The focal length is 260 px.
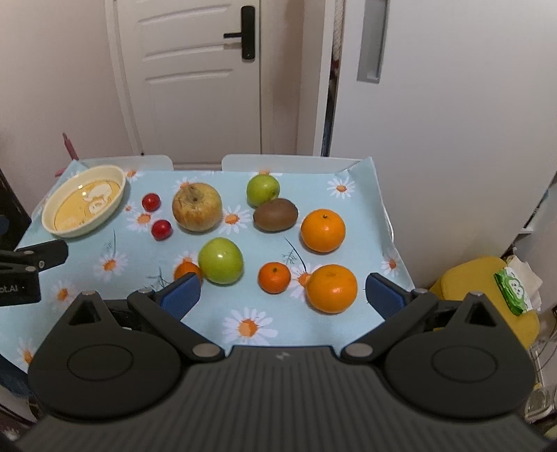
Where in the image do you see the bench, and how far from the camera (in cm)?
[251,327], 27.8 cm

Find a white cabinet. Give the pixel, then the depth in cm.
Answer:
(452,121), 47.7 cm

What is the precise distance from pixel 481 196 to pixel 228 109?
4.001 feet

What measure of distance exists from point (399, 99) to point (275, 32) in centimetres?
86.5

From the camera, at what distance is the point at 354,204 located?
435mm

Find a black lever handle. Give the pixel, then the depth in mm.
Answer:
[243, 33], 991 mm

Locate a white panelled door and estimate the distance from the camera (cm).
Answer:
(188, 80), 116.4 cm

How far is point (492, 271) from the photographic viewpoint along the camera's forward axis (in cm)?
69.5

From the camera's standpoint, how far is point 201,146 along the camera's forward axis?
1442 millimetres

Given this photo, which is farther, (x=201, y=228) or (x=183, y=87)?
(x=183, y=87)

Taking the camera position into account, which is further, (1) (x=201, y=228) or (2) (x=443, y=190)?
(2) (x=443, y=190)

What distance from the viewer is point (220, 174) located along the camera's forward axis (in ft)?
1.615

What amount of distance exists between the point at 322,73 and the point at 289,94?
2.830 ft

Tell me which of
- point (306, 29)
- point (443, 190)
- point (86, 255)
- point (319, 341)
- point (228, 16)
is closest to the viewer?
point (319, 341)

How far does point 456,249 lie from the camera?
797 millimetres

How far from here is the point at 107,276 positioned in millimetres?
311

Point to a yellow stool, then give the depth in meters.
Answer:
[467, 284], 0.669 meters

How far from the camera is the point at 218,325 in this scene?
277mm

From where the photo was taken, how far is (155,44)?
101.2 cm

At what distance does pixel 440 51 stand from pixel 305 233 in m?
0.456

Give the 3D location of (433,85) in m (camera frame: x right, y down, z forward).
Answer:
(0.319, -0.269, 0.425)

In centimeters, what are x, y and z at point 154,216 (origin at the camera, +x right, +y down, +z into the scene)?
(-21.6, 0.5, 40.8)
